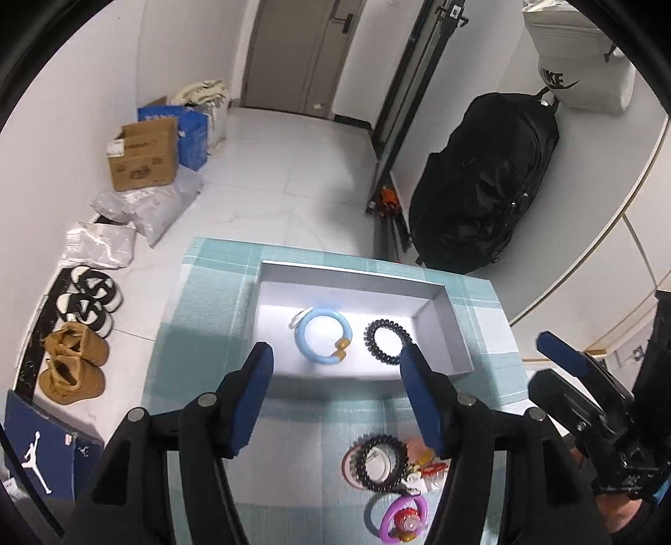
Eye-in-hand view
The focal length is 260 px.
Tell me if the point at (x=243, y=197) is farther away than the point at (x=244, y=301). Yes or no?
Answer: Yes
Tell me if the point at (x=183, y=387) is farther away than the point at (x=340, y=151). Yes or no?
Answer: No
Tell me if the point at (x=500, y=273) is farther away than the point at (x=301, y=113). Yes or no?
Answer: No
